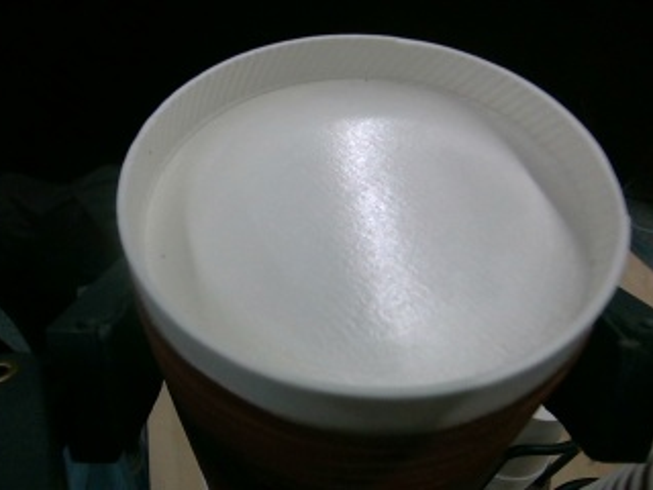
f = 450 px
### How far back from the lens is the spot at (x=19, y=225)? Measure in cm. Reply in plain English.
The depth of the spot at (x=19, y=225) is 39.6 centimeters.

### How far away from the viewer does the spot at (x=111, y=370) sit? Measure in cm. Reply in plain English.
The distance from the camera to the spot at (x=111, y=370) is 6.7 centimeters.

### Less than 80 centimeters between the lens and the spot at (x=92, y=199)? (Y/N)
Y

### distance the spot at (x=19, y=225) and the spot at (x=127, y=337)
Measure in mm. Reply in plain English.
The direct distance between the spot at (x=19, y=225) and the spot at (x=127, y=337) works out to 414 millimeters.

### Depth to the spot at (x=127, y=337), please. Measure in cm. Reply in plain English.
The estimated depth of the spot at (x=127, y=337) from the camera is 7.1 centimeters.

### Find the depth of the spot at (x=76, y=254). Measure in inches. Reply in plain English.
The spot at (x=76, y=254) is at a depth of 16.0 inches.

